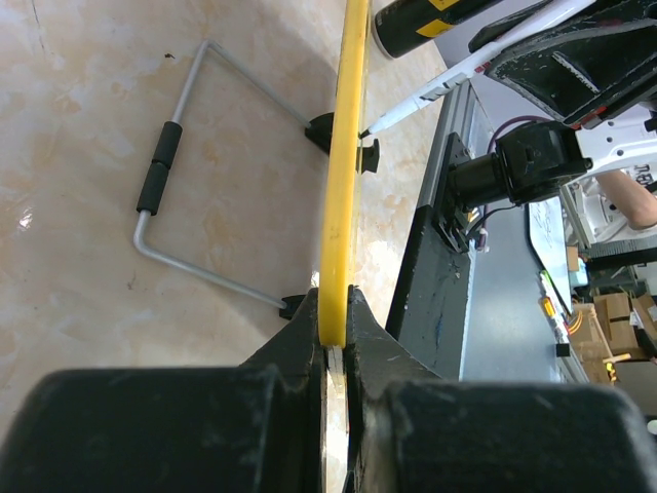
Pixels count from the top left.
The depth of pixel (114, 84) is 20.6 centimetres.
The depth of pixel (411, 320) is 38.9 centimetres.
The depth of pixel (416, 175) is 47.7 centimetres.
The depth of pixel (178, 43) is 24.3 centimetres.
The depth of pixel (113, 358) is 17.9 centimetres.
The depth of pixel (245, 394) is 3.8 centimetres.
Pixel (80, 396) lies at roughly 3.8 centimetres from the camera.
The distance separating pixel (245, 394) and pixel (416, 175) is roughly 46.3 centimetres.
